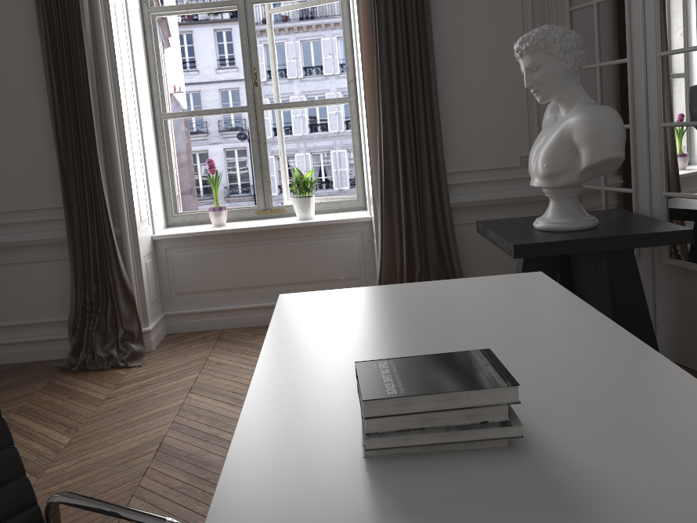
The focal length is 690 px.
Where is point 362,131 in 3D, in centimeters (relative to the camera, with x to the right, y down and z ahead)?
(9, -87, 458)

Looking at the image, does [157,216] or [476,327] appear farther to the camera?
[157,216]

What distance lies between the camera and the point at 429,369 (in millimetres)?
1255

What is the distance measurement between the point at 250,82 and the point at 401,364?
3.85m

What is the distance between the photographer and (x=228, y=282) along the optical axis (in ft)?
15.5

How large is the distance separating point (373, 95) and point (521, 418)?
306 centimetres

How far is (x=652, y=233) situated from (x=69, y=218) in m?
3.20

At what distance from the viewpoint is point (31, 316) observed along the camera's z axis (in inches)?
172

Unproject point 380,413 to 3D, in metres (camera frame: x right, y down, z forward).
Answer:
(0.05, 0.25, 1.15)

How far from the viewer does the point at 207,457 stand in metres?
2.90

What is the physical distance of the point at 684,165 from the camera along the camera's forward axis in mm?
3220

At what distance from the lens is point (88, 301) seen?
4.25 meters

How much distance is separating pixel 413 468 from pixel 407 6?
337 cm

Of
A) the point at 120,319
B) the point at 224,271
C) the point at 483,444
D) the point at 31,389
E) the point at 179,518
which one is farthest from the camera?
the point at 224,271

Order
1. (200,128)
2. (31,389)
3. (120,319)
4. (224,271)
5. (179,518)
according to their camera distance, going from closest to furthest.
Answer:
(179,518) → (31,389) → (120,319) → (224,271) → (200,128)

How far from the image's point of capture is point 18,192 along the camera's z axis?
4235mm

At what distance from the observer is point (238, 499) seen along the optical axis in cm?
108

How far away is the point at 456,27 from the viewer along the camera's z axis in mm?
4105

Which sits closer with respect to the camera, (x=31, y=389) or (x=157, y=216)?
(x=31, y=389)

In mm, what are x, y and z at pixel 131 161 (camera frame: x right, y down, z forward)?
(-1355, -624, 4274)

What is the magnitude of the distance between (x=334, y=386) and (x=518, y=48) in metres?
2.13

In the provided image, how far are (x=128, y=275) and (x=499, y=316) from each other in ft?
9.78
